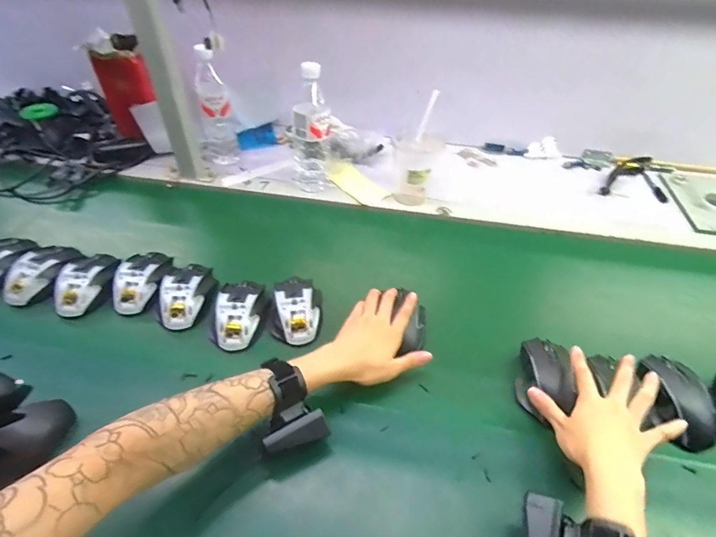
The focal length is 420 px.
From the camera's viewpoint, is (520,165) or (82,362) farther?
(520,165)

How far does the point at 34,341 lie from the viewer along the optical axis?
57.1 cm

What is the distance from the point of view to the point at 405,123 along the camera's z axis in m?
0.943

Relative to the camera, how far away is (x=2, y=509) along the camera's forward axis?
27.3 centimetres

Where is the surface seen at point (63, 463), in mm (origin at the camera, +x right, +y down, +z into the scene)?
(-224, 148, 319)

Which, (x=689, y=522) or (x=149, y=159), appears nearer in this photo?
(x=689, y=522)

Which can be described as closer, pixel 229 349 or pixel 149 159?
pixel 229 349

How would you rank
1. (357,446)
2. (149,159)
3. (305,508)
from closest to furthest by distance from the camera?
(305,508), (357,446), (149,159)

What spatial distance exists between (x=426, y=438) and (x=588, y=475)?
0.164m

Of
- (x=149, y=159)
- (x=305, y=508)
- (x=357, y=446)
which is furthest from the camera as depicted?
(x=149, y=159)

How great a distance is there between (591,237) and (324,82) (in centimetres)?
61.2

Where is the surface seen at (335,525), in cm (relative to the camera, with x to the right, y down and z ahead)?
(-2.2, 25.5, 41.7)

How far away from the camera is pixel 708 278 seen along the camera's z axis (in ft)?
2.375

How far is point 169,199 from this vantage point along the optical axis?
823mm

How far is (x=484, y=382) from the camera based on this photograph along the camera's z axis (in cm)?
54.9

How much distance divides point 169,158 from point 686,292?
1031 mm

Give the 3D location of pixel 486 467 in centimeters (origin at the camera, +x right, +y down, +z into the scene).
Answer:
(14.0, 21.7, 45.7)

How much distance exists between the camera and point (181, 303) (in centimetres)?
59.5

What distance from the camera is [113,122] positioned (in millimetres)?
1006

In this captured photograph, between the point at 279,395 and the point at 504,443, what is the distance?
0.262 metres

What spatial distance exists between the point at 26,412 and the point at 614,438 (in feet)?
1.985

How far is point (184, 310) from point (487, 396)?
42.6cm

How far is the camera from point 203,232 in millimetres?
854
